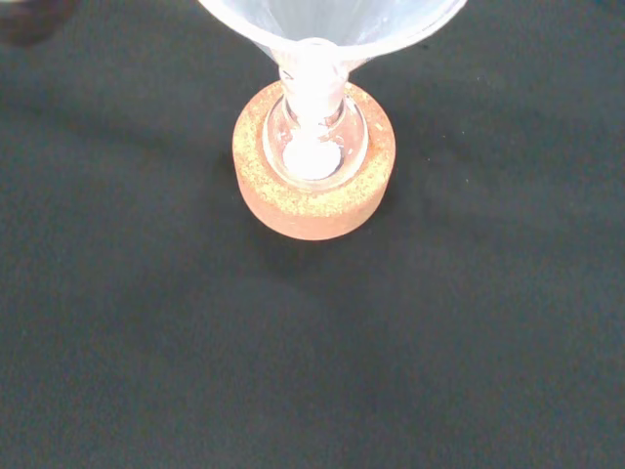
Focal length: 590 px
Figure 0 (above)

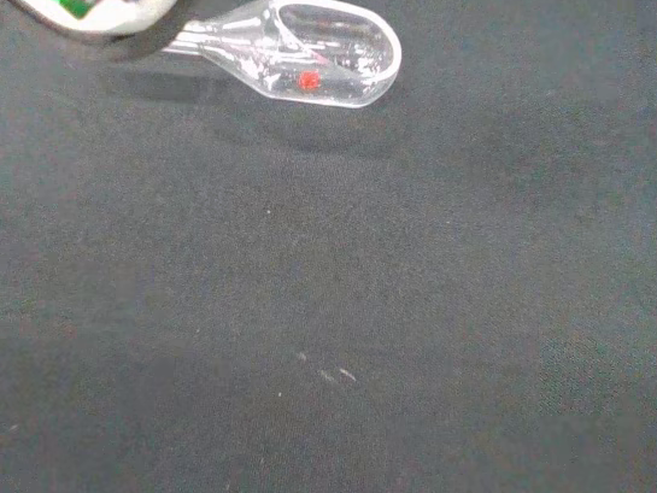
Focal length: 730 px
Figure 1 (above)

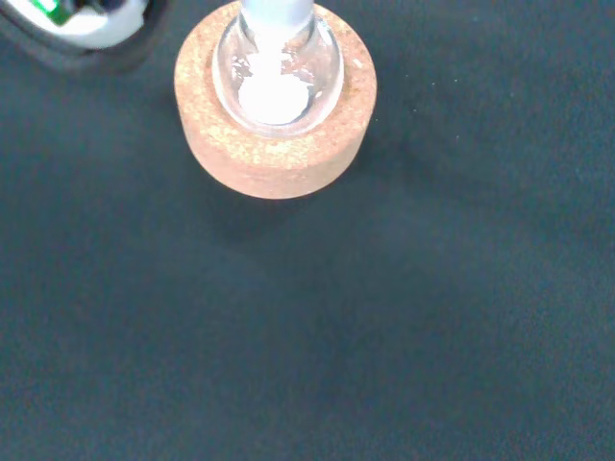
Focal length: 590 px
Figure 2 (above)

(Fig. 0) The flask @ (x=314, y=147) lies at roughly 27 centimetres from the camera.
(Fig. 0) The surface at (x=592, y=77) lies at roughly 34 centimetres from the camera.
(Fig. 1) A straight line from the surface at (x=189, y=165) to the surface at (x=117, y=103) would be 4 centimetres long.
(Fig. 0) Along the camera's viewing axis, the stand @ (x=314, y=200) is 27 centimetres out.
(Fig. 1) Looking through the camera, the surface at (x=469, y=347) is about 23 centimetres away.
